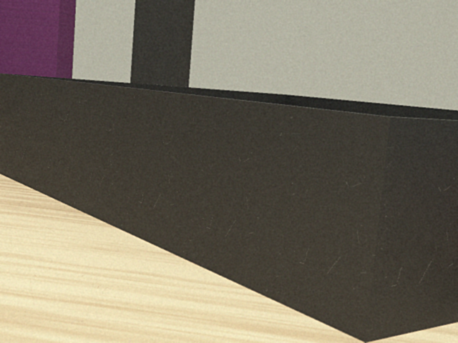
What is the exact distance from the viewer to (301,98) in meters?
0.692

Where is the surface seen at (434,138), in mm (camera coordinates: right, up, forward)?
(69, 11, 237)

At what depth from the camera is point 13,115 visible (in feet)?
1.651

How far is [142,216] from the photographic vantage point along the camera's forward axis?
35.2 cm

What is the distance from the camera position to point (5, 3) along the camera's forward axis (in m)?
1.629

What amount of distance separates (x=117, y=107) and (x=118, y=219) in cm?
6.0

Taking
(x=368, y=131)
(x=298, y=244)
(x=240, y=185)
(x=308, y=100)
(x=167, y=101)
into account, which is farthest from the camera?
(x=308, y=100)

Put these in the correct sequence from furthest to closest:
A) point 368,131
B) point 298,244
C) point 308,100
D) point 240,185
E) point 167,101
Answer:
1. point 308,100
2. point 167,101
3. point 240,185
4. point 298,244
5. point 368,131

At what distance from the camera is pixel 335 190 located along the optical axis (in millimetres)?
243

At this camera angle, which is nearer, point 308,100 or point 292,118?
point 292,118

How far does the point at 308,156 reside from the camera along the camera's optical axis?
253 mm

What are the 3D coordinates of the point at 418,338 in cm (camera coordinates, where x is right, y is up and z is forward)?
(6.5, -5.7, 24.1)

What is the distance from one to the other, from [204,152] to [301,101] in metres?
0.399

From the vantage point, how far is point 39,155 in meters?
0.463

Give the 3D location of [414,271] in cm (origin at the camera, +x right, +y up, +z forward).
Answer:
(6.4, -3.5, 24.2)

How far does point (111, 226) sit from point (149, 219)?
38mm

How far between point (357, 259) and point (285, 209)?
39 mm

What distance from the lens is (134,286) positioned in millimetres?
273

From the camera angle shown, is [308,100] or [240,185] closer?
[240,185]

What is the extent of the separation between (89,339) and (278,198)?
0.091 meters

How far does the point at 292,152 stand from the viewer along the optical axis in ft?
0.855

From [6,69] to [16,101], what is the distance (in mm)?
1222
